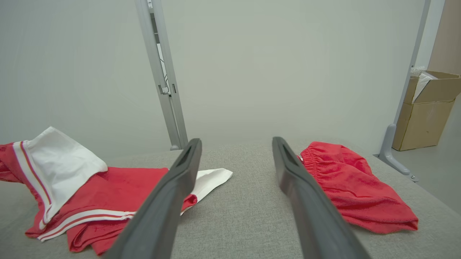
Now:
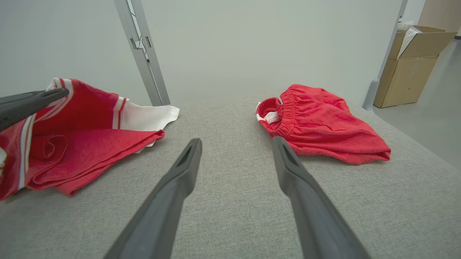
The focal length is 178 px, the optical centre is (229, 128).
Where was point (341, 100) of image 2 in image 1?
[362, 159]
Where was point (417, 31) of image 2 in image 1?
[431, 77]
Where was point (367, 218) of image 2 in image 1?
out of view
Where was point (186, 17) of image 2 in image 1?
[209, 68]
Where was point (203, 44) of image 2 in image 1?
[222, 91]
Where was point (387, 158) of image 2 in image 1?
[415, 228]
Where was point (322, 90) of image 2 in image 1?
[341, 146]
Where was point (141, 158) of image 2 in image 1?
hidden
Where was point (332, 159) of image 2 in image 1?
[358, 227]
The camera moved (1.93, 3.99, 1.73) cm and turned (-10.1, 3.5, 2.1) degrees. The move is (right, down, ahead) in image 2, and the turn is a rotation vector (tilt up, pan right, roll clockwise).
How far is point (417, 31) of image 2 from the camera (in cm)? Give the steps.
Same point in image 1: (431, 77)
Lens distortion: too large to triangulate
Depth ~ 80.7 cm
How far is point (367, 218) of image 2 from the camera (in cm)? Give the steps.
Same point in image 1: out of view, so can't triangulate
Depth ~ 17.6 cm
